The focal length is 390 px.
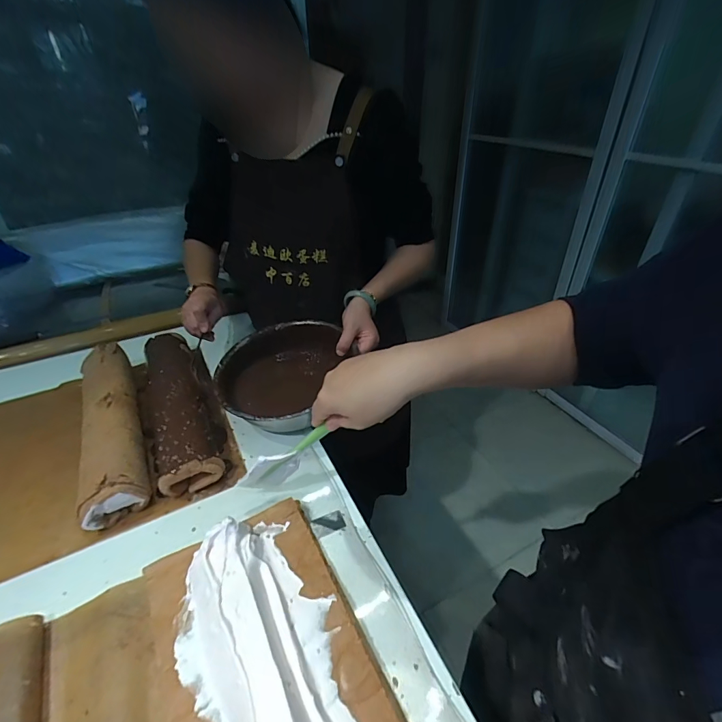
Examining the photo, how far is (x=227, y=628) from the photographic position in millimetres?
393

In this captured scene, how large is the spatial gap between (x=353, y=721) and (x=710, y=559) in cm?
33.2

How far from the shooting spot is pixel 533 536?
4.734 ft

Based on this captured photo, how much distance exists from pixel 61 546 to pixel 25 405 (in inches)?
14.05

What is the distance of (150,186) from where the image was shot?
1.384m

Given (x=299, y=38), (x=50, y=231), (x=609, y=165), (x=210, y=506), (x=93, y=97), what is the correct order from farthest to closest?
1. (x=609, y=165)
2. (x=93, y=97)
3. (x=50, y=231)
4. (x=299, y=38)
5. (x=210, y=506)

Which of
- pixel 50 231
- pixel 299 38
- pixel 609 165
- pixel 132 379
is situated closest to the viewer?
pixel 299 38

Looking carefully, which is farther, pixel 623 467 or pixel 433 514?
pixel 623 467

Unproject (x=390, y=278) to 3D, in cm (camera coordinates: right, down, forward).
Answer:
(5.6, -15.6, 74.1)

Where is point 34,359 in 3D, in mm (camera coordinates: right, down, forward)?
(-717, -4, 863)

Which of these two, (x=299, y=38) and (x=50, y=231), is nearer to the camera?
(x=299, y=38)

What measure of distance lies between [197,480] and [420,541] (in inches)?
44.36

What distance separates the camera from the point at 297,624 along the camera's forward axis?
0.409 m

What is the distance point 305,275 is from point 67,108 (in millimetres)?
1112

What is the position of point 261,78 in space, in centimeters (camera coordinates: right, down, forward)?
(-19.6, -55.4, 77.1)

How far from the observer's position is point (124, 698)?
1.231ft

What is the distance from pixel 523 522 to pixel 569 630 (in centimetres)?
135.1

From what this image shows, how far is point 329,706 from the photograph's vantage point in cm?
35.6

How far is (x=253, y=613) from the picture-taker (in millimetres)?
400

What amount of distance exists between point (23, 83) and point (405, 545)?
6.227ft

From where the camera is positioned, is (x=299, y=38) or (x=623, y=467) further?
(x=623, y=467)

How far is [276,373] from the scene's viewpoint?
0.788 m

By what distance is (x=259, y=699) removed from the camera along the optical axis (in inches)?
13.47
